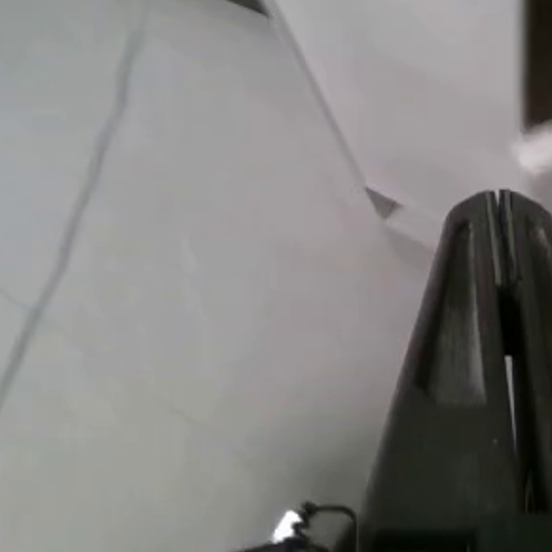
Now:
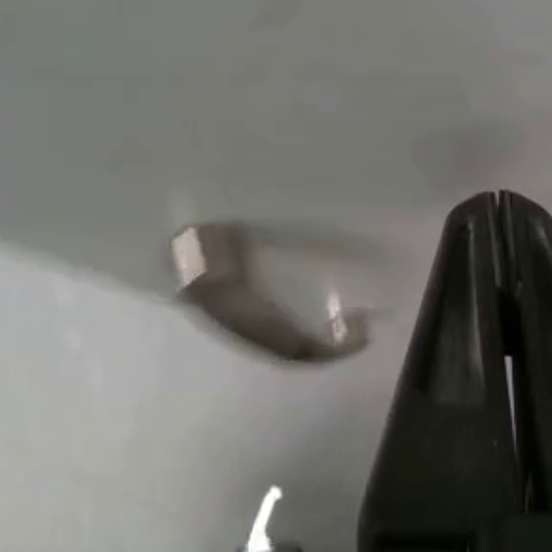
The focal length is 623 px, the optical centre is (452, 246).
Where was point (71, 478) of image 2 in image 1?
[172, 411]
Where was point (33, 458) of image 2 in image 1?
[144, 388]
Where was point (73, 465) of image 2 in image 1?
[175, 400]
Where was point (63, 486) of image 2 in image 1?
[164, 416]
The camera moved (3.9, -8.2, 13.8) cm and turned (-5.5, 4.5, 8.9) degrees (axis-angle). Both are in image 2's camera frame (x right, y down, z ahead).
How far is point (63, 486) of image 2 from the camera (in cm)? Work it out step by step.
In image 1: (164, 416)
Lens distortion: small
Corrected for the turn = (164, 416) rotated by (5.5, -4.5, -8.9) degrees = (137, 405)
Shift in y = 405 - 486 = -81 px
Pixels from centre = 405 - 246 = 159 px
Depth = (focal length · move down - pixels from centre · move ahead) / shift = (623 · (-8.2) - 159 · 13.8) / (-81) = (-5108.6 - 2194.2) / (-81) = -7302.8 / (-81) = 90.2 cm
